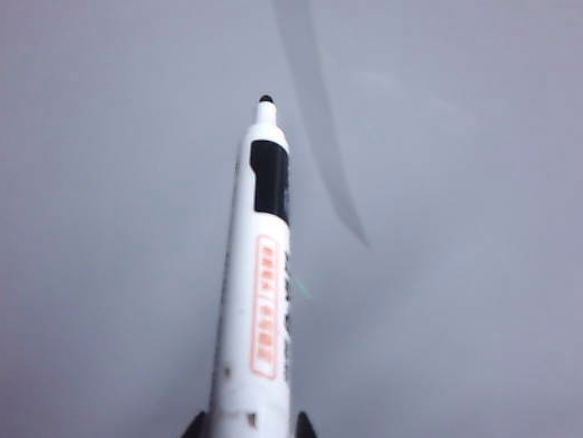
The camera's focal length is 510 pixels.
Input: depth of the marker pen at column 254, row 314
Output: I'd say 9.4 centimetres.
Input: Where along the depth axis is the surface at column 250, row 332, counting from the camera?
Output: It's roughly 9.1 centimetres from the lens.
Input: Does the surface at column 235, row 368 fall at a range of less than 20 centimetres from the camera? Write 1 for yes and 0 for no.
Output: 1
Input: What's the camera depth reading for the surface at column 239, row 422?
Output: Estimated at 8.0 centimetres.
